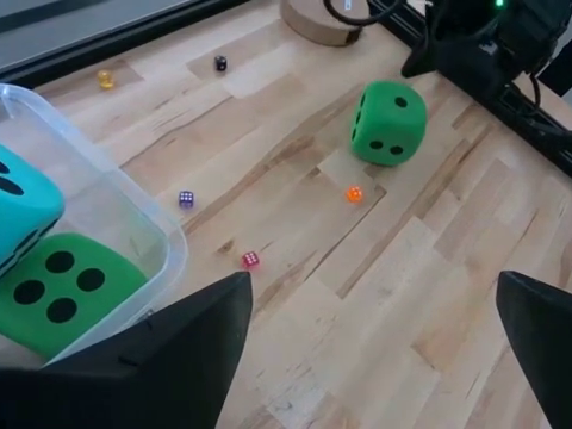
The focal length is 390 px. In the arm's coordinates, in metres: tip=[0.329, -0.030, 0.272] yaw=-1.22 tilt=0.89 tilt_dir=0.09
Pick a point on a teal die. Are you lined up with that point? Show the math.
Teal die: pixel (10, 197)
Going straight down, the gripper lands at: (257, 383)
Gap right in the image: about -0.157 m
Gap up in the image: about 0.069 m
Image right, in the arm's axes = (cos(yaw), sin(yaw)) = (cos(-1.22), sin(-1.22)) = (0.344, -0.939)
Image up, in the arm's axes = (-sin(yaw), cos(yaw)) = (0.939, 0.344)
Move = gap right * image right + gap up * image up = -0.157 * (0.344, -0.939) + 0.069 * (0.939, 0.344) = (0.011, 0.171) m
Target = tip + move = (0.329, -0.030) + (0.011, 0.171) = (0.340, 0.141) m
Distance to move = sqrt(0.011^2 + 0.171^2) = 0.171 m
Lined up (within 0.02 m)? 0.171 >= 0.02, so no
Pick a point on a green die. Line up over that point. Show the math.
Green die: pixel (391, 111)
Going straight down, the gripper lands at: (257, 383)
Gap right in the image: about 0.112 m
Gap up in the image: about 0.286 m
Image right, in the arm's axes = (cos(yaw), sin(yaw)) = (cos(-1.22), sin(-1.22)) = (0.344, -0.939)
Image up, in the arm's axes = (-sin(yaw), cos(yaw)) = (0.939, 0.344)
Move = gap right * image right + gap up * image up = 0.112 * (0.344, -0.939) + 0.286 * (0.939, 0.344) = (0.307, -0.007) m
Target = tip + move = (0.329, -0.030) + (0.307, -0.007) = (0.636, -0.037) m
Distance to move = sqrt(0.307^2 + (-0.007)^2) = 0.307 m
Lined up before moving (within 0.02 m)? 0.307 >= 0.02, so no
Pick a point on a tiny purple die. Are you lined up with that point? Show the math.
Tiny purple die: pixel (187, 196)
Going straight down, the gripper lands at: (257, 383)
Gap right in the image: about -0.092 m
Gap up in the image: about 0.176 m
Image right, in the arm's axes = (cos(yaw), sin(yaw)) = (cos(-1.22), sin(-1.22)) = (0.344, -0.939)
Image up, in the arm's axes = (-sin(yaw), cos(yaw)) = (0.939, 0.344)
Move = gap right * image right + gap up * image up = -0.092 * (0.344, -0.939) + 0.176 * (0.939, 0.344) = (0.134, 0.147) m
Target = tip + move = (0.329, -0.030) + (0.134, 0.147) = (0.463, 0.117) m
Distance to move = sqrt(0.134^2 + 0.147^2) = 0.199 m
Lined up (within 0.02 m)? 0.199 >= 0.02, so no
